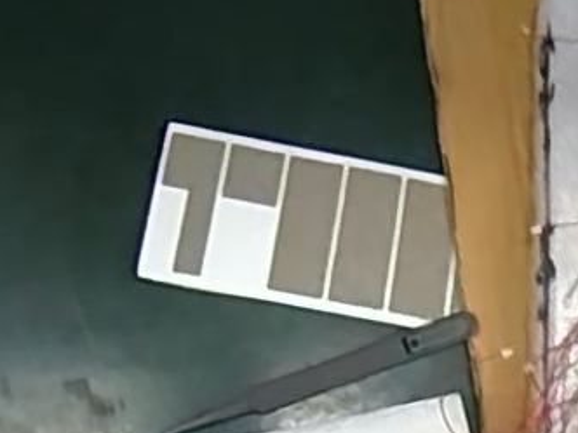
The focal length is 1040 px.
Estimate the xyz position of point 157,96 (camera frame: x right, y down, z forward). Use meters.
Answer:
(-0.049, -0.045, 0.384)

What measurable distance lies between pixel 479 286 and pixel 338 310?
2.01 inches

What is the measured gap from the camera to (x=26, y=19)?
0.392 m

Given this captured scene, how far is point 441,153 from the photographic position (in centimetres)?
38.0

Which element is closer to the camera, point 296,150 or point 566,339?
point 566,339

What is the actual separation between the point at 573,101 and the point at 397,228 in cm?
7.6

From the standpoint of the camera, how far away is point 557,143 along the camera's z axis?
1.163 feet

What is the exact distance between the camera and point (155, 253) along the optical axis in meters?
0.364

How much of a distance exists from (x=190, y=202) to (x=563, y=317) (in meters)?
0.134

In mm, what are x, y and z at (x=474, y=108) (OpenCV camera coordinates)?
(69, -40, 383)

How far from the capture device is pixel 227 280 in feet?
1.196

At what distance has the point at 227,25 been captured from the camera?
390 millimetres

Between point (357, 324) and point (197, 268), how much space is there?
5.9 cm

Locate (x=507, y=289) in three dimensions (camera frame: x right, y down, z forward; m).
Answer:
(0.078, 0.026, 0.369)

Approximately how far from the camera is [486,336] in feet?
1.196

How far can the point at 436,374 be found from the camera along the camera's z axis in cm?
36.2

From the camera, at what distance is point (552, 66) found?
36.1 cm

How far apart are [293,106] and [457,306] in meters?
0.094

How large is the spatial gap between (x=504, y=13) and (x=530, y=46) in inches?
0.65

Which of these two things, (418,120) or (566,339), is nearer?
(566,339)
